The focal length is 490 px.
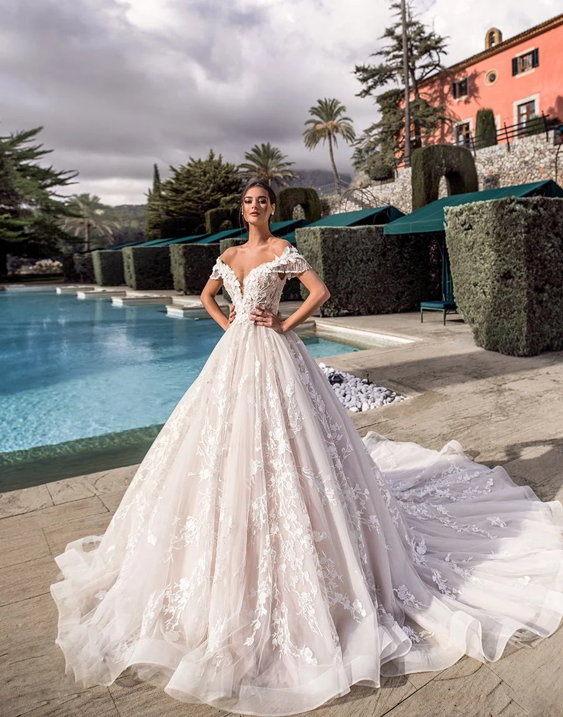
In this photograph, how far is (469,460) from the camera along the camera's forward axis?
3760 millimetres

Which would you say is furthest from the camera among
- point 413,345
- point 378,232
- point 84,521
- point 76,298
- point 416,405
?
point 76,298

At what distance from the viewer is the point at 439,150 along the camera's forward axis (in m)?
15.5

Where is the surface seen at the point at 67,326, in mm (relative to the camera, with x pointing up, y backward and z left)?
(1020, -15641, 6781)

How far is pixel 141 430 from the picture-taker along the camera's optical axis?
5.69 m

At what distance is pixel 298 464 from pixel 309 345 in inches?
349

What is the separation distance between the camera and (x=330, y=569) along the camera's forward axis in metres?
2.06

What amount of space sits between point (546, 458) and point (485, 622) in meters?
2.14

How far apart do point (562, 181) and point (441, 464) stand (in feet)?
66.0

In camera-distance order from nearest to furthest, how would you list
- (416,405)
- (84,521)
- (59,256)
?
1. (84,521)
2. (416,405)
3. (59,256)

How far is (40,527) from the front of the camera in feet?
9.98

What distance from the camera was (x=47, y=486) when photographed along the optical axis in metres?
3.63

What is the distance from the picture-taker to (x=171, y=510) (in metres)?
2.15

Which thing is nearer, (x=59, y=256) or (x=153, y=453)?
(x=153, y=453)

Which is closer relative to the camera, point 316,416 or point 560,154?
point 316,416

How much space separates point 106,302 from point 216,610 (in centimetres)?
2210

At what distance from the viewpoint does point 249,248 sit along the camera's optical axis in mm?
2471

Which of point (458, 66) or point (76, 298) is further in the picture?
point (458, 66)

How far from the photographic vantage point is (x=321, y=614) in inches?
76.1

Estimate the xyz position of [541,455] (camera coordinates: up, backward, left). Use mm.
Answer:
(-767, -3898, -2050)

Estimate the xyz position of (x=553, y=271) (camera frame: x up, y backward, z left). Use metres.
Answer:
(1.30, -7.34, -4.03)

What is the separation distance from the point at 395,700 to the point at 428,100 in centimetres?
3922

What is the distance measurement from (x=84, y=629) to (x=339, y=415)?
1434 millimetres
